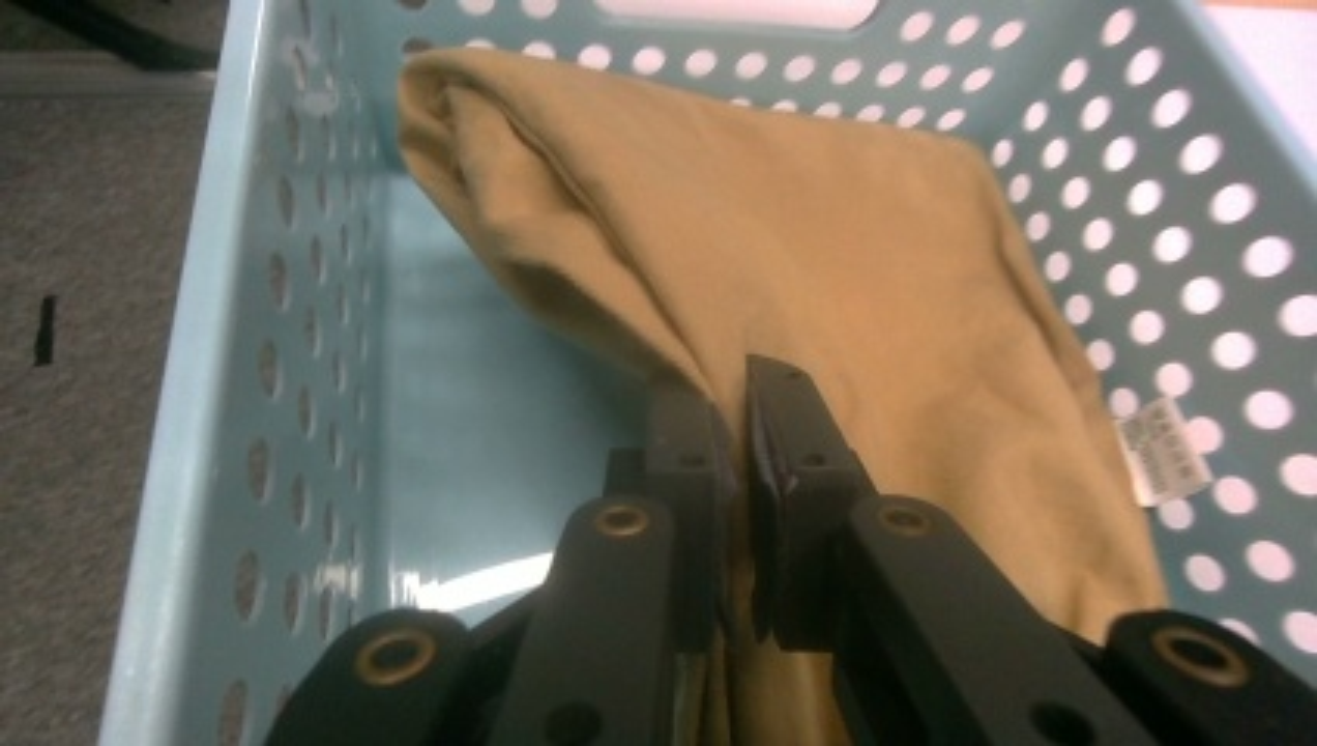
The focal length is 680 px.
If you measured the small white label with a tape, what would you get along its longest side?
2.4 cm.
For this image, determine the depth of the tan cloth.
13.2 cm.
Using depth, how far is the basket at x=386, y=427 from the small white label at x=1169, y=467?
19.8 cm.
